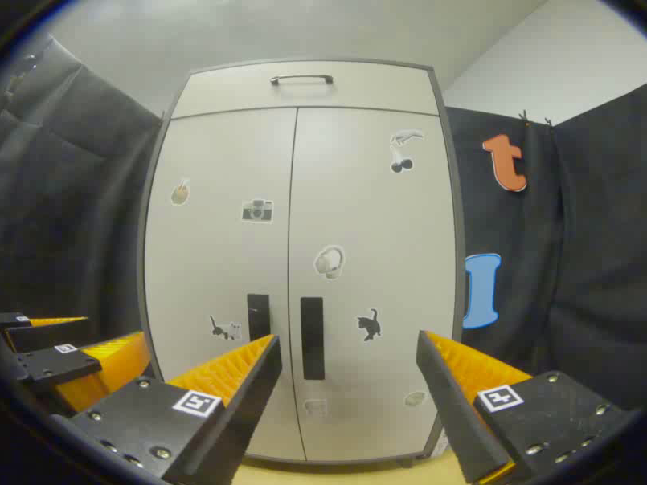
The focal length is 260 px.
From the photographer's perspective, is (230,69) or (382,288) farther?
(230,69)

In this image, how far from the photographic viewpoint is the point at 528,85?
907 mm

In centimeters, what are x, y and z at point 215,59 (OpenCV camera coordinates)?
(-96.0, -171.0, 149.0)

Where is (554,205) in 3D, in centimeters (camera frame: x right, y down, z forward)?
(91.3, -15.7, 70.6)

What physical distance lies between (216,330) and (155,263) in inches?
5.95

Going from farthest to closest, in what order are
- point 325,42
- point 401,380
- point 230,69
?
point 325,42 > point 230,69 > point 401,380

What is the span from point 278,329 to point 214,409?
0.930ft

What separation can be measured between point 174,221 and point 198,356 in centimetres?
24.0

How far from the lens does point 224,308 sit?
34.2cm

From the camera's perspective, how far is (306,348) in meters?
0.318

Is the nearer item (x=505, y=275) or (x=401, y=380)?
(x=401, y=380)

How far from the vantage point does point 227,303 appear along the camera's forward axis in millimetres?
343

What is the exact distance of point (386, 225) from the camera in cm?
35.5

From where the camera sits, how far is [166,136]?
370 millimetres

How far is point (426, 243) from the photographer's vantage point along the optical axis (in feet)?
1.150

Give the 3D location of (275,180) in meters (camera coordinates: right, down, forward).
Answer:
(-0.072, -0.102, 0.362)

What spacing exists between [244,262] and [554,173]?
3.859 ft

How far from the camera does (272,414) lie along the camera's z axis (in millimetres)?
341

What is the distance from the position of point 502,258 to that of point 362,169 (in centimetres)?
71.3

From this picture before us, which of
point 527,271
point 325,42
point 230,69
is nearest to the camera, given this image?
point 230,69

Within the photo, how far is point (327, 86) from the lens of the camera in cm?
38.7

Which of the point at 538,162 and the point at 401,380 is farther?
the point at 538,162

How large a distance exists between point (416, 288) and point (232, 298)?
26.2cm
